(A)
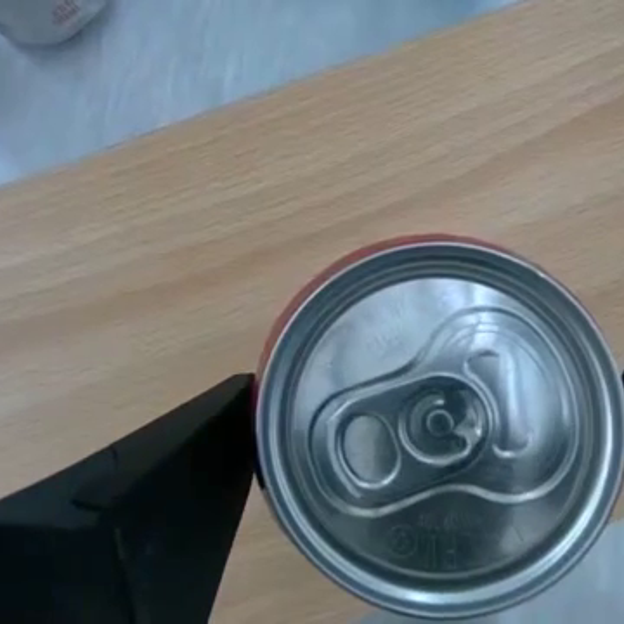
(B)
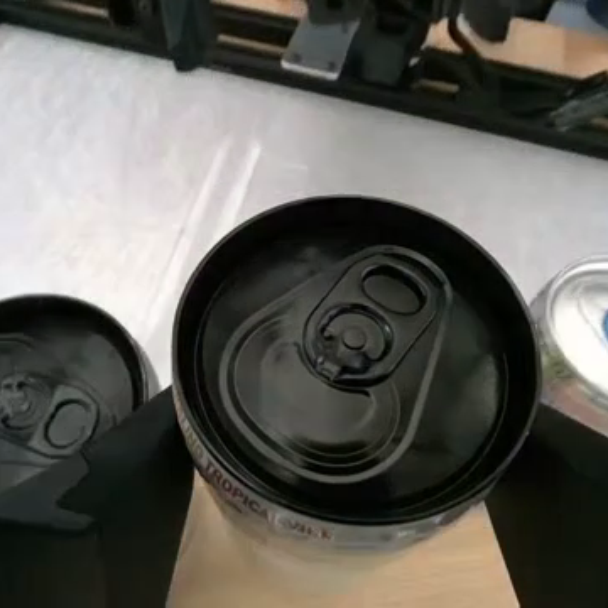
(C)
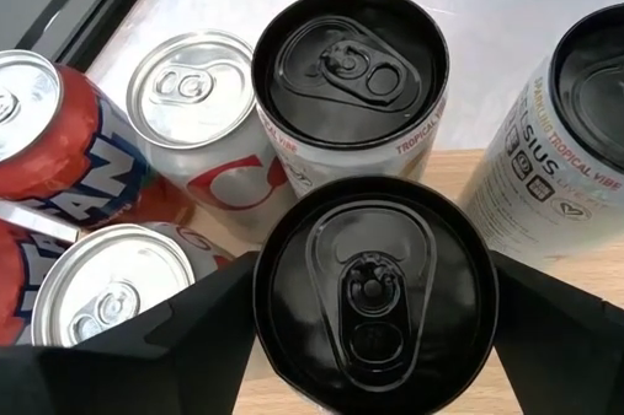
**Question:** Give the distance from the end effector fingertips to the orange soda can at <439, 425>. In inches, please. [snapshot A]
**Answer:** The fingertips are 0.6 inches from the orange soda can at <439, 425>.

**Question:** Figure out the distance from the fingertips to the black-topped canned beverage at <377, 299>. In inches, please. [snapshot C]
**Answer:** My estimate: 1.0 inches.

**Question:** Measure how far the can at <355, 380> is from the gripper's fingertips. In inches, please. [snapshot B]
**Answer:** 1.2 inches away.

